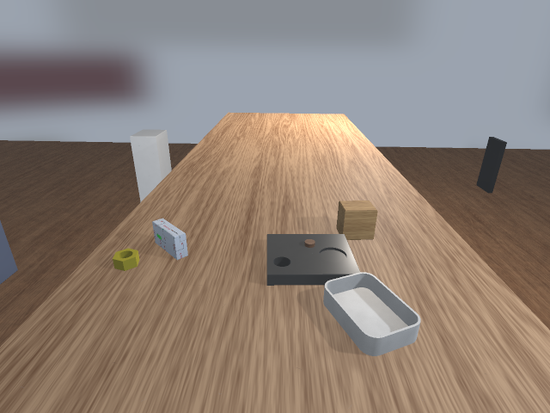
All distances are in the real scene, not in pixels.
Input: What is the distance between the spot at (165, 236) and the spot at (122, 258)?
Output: 6.9 centimeters
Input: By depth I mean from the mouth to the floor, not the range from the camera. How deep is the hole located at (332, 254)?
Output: 0.4 centimeters
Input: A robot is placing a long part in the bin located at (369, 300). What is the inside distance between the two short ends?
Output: 10.0 centimeters
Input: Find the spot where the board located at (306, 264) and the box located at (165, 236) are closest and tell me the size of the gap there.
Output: 12.4 centimeters
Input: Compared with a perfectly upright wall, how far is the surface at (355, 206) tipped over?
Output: 89°
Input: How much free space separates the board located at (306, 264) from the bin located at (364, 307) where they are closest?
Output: 0.6 centimeters
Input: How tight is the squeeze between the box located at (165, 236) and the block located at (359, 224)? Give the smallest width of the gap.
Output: 25.7 centimeters
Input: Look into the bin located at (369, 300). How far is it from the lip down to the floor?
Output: 2.3 centimeters
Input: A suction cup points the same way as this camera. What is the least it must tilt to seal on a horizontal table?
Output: 66°
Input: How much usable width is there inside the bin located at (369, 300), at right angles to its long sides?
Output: 6.9 centimeters
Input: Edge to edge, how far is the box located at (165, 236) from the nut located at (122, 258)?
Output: 4.1 centimeters
